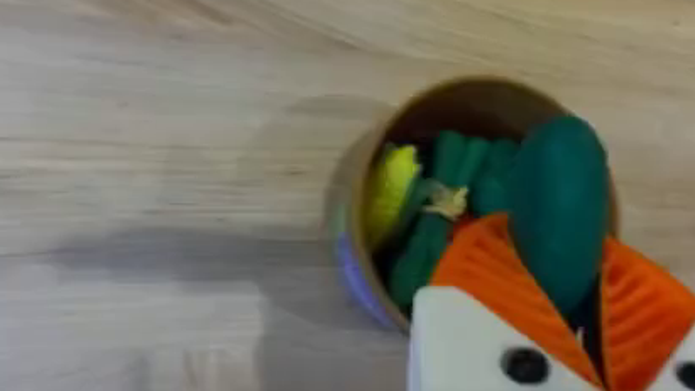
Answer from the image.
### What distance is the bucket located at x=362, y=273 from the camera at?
From where the picture was taken, the bucket located at x=362, y=273 is about 27.9 centimetres away.

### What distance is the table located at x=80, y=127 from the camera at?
From where the picture was taken, the table located at x=80, y=127 is about 34.9 centimetres away.

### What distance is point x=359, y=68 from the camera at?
From where the picture was taken, point x=359, y=68 is about 39.6 centimetres away.

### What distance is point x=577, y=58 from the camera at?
From where the picture was taken, point x=577, y=58 is about 43.9 centimetres away.

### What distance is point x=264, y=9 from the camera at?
From where the picture was taken, point x=264, y=9 is about 38.8 centimetres away.

